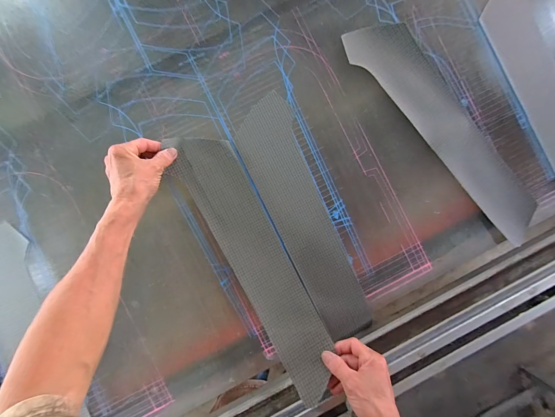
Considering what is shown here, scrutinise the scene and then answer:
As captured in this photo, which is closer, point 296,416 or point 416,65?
point 296,416

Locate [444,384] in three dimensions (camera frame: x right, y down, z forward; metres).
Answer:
(0.816, 0.859, 1.174)

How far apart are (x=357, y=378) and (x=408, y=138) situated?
1.287 feet

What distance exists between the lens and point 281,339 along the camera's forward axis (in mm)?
394

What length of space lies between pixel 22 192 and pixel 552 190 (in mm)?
928

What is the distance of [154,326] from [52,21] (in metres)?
0.55

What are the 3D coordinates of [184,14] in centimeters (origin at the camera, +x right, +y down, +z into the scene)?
(-16.2, -33.8, 41.8)

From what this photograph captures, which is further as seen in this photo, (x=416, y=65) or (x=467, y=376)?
(x=467, y=376)

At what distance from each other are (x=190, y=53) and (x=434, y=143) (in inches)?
18.15

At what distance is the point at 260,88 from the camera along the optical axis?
426 mm

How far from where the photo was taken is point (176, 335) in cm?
41.2

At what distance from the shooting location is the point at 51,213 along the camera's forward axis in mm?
399

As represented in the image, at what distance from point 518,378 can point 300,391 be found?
4.488ft

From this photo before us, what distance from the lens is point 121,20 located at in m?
0.41

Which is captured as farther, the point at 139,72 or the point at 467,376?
the point at 467,376

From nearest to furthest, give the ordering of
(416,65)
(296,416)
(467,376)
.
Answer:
(296,416) → (416,65) → (467,376)

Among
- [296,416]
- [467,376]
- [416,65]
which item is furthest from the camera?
[467,376]

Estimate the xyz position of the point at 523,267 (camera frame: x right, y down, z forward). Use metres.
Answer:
(0.439, 0.105, 0.429)

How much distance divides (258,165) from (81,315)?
31.1 centimetres

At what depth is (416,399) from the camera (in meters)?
1.15

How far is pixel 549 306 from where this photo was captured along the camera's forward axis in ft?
1.31

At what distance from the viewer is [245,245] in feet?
1.37

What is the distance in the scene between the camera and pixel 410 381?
402mm
